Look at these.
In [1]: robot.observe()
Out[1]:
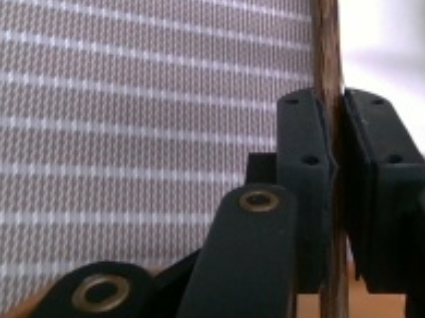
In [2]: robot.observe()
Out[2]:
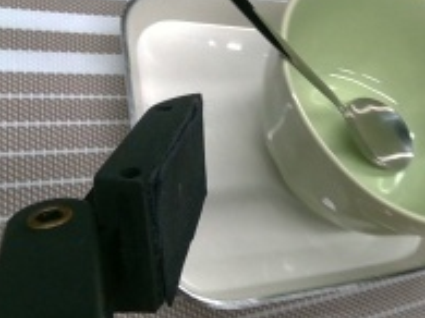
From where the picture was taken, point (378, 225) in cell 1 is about 7.7 centimetres away.
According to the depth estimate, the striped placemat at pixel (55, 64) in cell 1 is 14.1 centimetres from the camera.
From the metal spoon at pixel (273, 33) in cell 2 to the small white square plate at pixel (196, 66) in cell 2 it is 8.5 centimetres.
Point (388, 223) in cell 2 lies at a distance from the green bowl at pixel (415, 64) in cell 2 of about 10.6 centimetres.
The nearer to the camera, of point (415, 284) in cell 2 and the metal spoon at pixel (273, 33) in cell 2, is the metal spoon at pixel (273, 33) in cell 2.
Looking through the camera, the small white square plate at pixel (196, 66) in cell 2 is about 23.2 centimetres away.
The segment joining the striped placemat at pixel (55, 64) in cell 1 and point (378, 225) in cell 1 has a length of 10.3 centimetres.
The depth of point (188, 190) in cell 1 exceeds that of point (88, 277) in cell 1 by 8.1 centimetres.
